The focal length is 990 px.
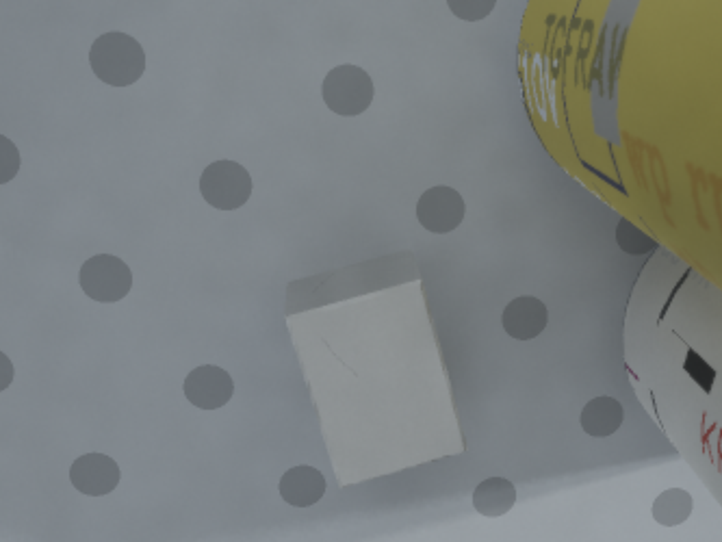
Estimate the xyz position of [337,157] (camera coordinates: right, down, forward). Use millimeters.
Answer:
(-4, -20, 174)

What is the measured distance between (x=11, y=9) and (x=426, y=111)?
6.8 centimetres

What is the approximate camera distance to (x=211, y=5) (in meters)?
0.17

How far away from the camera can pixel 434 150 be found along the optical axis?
0.17 meters

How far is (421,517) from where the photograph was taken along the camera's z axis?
0.638 feet

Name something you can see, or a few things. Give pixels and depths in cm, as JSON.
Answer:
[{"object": "block", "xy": [374, 367], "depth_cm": 16.3}]

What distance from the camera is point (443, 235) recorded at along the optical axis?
17.9cm

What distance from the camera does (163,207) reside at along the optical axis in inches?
6.89

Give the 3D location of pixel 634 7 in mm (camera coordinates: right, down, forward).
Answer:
(31, -30, 109)

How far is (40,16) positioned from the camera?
166mm

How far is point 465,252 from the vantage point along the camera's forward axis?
18.0 centimetres

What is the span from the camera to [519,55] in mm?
164
